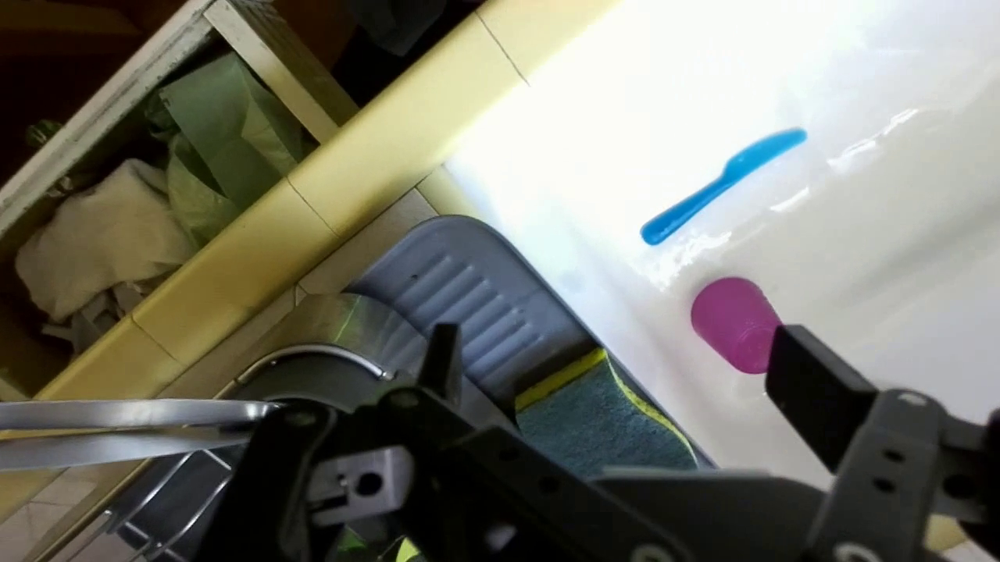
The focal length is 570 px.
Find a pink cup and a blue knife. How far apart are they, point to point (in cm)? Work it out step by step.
Pink cup: at (734, 320), depth ≈ 52.8 cm
Blue knife: at (723, 185), depth ≈ 54.5 cm
Offset in the image plane ≈ 12.8 cm
Depth offset = 54.5 − 52.8 = 1.7 cm
Straight-line distance = √(offset in the image plane² + depth offset²) = √(12.8² + 1.7²) = 12.9 cm
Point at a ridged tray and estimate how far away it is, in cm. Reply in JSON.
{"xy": [461, 297], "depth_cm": 35.0}
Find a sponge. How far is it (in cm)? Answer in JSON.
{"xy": [598, 425], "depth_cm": 35.8}
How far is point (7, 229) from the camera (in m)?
0.510
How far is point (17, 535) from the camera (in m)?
0.480
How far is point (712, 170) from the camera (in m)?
0.540
